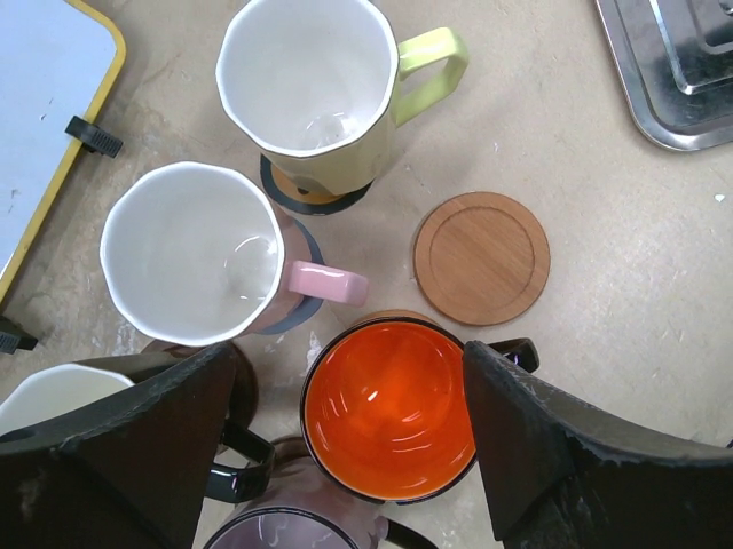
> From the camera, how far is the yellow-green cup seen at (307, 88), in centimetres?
26.4 centimetres.
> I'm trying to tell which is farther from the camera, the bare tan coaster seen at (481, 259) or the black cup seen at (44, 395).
The bare tan coaster.
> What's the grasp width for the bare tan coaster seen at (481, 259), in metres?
0.091 metres.
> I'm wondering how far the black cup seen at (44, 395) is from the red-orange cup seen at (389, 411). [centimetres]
18.7 centimetres.
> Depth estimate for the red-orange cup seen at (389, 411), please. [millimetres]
290 millimetres.
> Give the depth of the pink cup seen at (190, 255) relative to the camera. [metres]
0.256 metres.
